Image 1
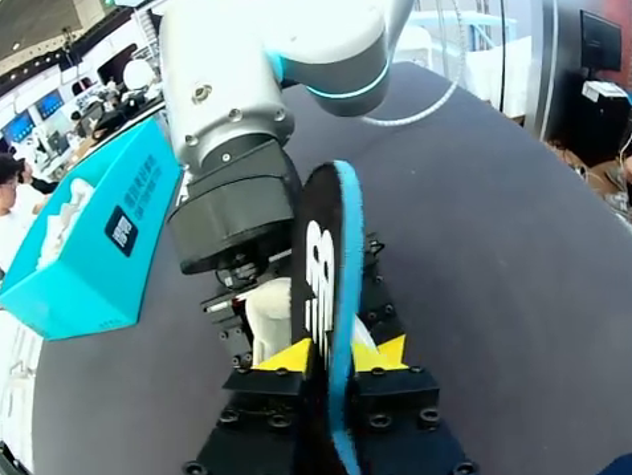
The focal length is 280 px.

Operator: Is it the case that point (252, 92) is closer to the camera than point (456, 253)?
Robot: Yes.
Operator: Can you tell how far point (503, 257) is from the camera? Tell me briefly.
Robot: It's 9.2 in away.
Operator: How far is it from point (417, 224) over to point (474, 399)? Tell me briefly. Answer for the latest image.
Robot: roughly 7.5 in
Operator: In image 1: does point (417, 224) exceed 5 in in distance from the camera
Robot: Yes.
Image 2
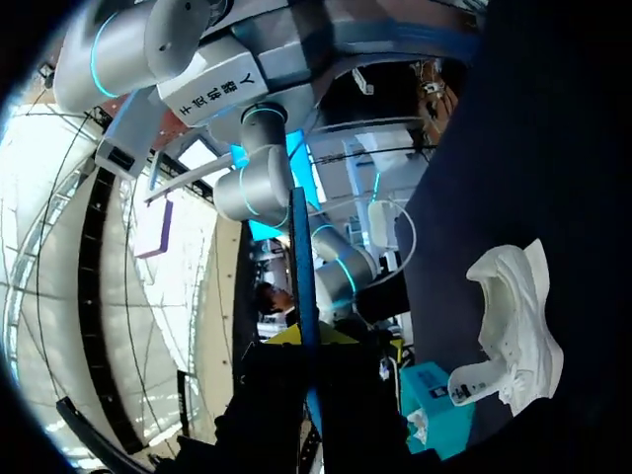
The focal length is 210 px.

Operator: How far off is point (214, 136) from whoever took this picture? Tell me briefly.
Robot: 21.0 in from the camera.
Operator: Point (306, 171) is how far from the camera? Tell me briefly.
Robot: 64.4 in or so.
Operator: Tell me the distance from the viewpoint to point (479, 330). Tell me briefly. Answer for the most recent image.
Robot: Around 13.0 in.
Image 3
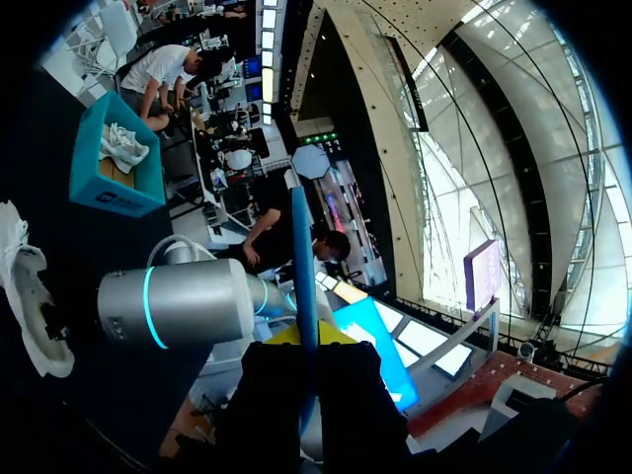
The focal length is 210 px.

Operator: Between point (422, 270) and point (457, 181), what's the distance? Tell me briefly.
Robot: Around 106.1 in.
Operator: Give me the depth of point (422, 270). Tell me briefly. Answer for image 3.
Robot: 215.6 in or so.
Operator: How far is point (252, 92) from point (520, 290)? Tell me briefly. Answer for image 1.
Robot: I get 11.0 in.
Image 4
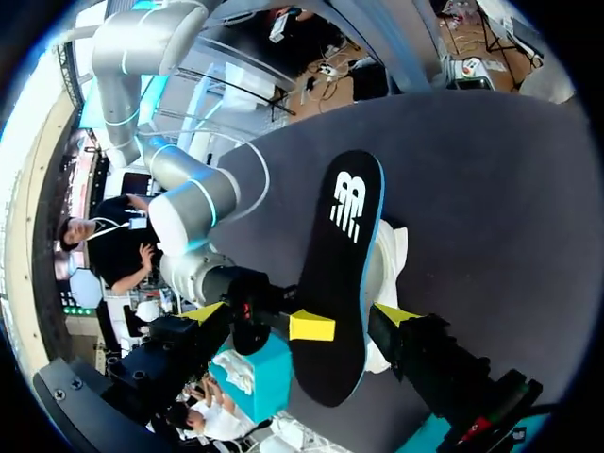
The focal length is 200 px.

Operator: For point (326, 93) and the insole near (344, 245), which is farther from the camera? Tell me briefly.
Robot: point (326, 93)
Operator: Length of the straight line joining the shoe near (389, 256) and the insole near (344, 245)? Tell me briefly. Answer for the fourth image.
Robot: approx 5.7 in
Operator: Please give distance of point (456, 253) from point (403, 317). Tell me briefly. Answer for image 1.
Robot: 3.5 in
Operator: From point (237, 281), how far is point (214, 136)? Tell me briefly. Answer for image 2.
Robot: 221.4 in or so.
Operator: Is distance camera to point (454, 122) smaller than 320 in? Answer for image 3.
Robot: Yes.
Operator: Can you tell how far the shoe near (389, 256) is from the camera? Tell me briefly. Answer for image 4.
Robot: Looks like 10.5 in.
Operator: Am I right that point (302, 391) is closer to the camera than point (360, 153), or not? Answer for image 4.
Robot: No.
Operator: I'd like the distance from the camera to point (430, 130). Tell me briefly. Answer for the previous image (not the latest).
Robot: Approximately 167.3 in.
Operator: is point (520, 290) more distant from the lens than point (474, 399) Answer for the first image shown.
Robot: Yes.
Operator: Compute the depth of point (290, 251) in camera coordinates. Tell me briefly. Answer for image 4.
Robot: It's 20.4 in away.
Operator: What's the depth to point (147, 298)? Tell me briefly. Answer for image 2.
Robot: 145.1 in.
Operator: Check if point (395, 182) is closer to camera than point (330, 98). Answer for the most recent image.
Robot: Yes.
